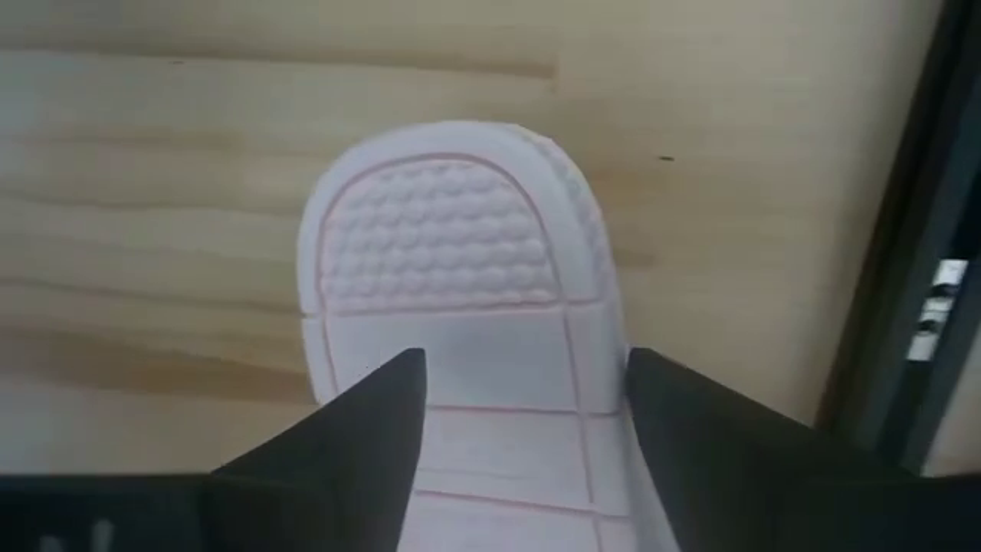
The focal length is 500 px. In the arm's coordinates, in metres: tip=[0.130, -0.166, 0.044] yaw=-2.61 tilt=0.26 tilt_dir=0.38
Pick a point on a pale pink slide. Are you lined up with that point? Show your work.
Pale pink slide: pixel (454, 261)
Spot straight below the gripper: (545, 336)
Error right in the picture ≈ -0.023 m
Error up in the picture ≈ 0.017 m
Picture right, in the arm's axes = (cos(yaw), sin(yaw)) = (cos(-2.61), sin(-2.61)) = (-0.862, -0.507)
Picture up, in the arm's axes = (-sin(yaw), cos(yaw)) = (0.507, -0.862)
Move = error right × picture right + error up × picture up = -0.023 × (-0.862, -0.507) + 0.017 × (0.507, -0.862) = (0.028, -0.003) m
Target = tip + move = (0.130, -0.166) + (0.028, -0.003) = (0.158, -0.169) m
Distance to move = √(0.028² + (-0.003)²) = 0.028 m
Lined up (within 0.02 m)? 0.028 ≥ 0.02, so no
